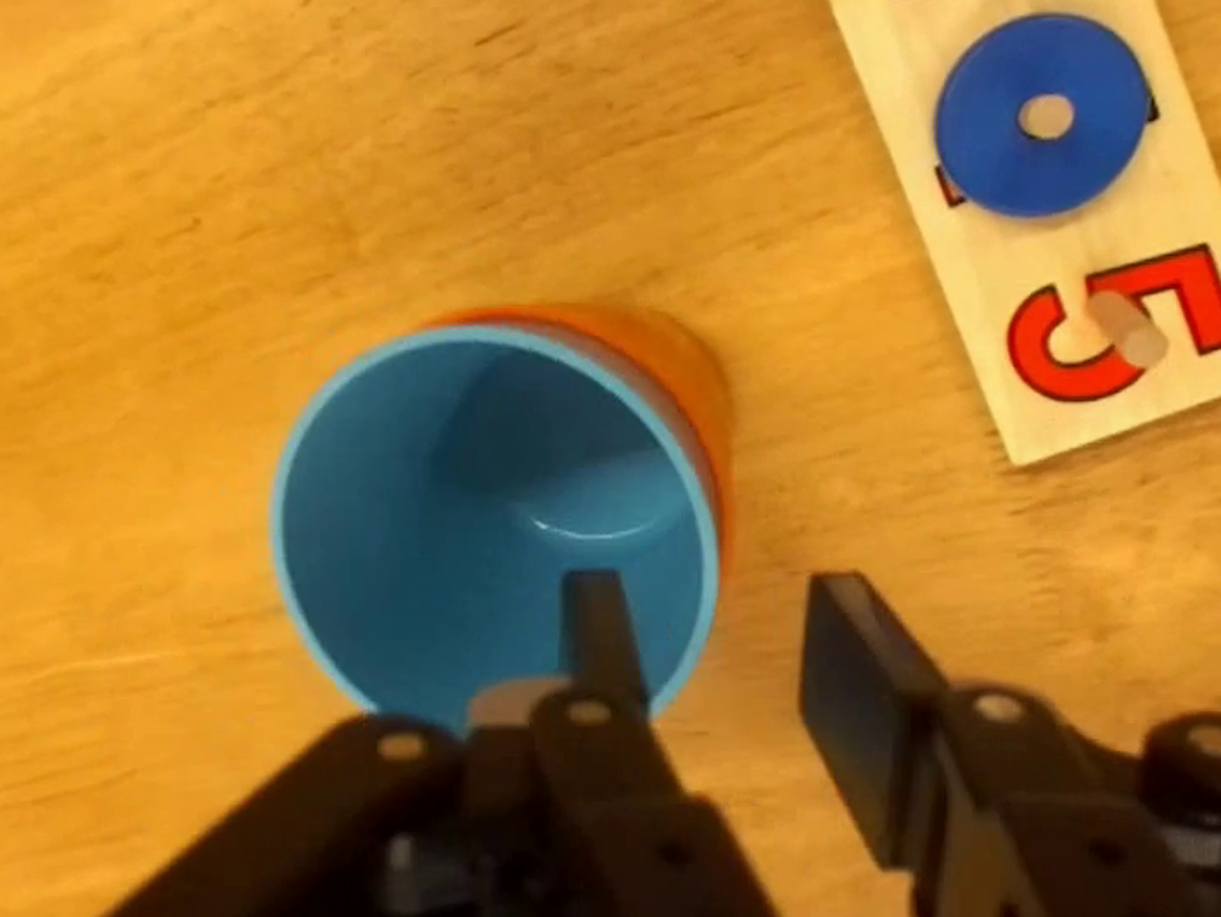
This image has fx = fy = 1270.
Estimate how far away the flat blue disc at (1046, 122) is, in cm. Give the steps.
Physical span ≈ 3.8 cm
Edges: (970, 46), (1110, 185)
Span in the image = √((1110 − 970)² + (185 − 46)²) = 197 px
Depth = focal length × physical span / span in the image = 1270 × 3.8 / 197 = 24.5 cm
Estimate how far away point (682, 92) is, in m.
0.28
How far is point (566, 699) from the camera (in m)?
0.13
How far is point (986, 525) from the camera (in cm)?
29.2
